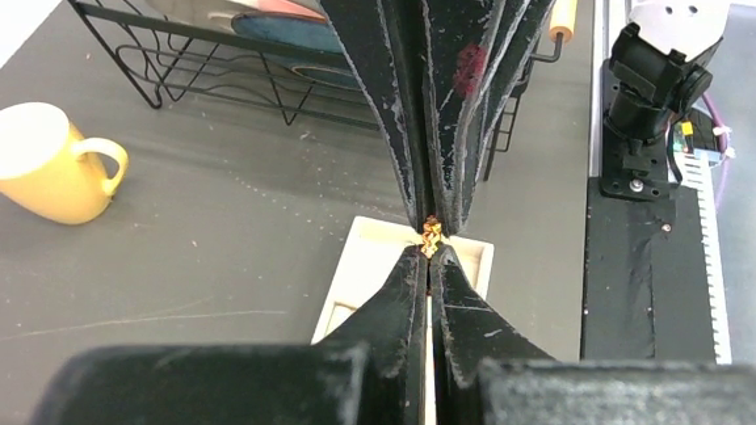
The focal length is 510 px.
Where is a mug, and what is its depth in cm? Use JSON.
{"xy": [53, 159], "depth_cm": 42.5}
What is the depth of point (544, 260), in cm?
49.5
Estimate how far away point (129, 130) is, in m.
0.568
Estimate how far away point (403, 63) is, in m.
0.110
